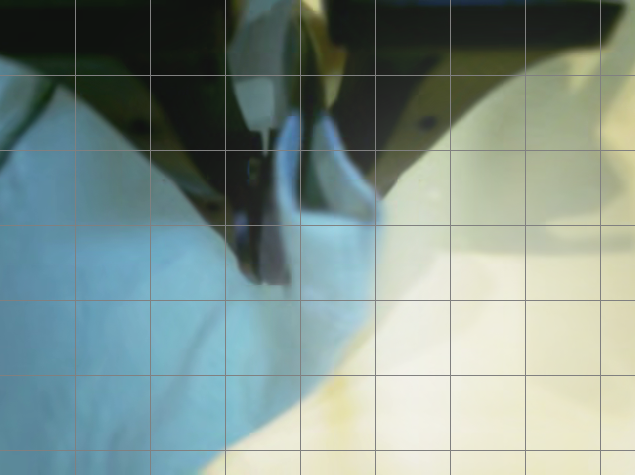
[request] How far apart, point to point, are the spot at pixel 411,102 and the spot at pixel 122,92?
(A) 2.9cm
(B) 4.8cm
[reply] B
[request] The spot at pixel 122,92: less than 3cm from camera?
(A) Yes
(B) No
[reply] B
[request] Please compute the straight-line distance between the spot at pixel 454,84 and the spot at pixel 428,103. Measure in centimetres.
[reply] 0.5cm
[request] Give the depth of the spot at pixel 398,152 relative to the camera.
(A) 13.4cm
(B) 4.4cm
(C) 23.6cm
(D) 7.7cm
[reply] D
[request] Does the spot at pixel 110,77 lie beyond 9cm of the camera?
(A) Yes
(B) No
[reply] B
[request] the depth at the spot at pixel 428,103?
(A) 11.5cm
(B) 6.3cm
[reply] B
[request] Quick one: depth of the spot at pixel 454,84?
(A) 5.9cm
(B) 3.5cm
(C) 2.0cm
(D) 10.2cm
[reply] A
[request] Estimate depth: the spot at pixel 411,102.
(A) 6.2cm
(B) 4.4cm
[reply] A
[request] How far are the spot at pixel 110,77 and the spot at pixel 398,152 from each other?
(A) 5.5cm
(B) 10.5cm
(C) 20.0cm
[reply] A
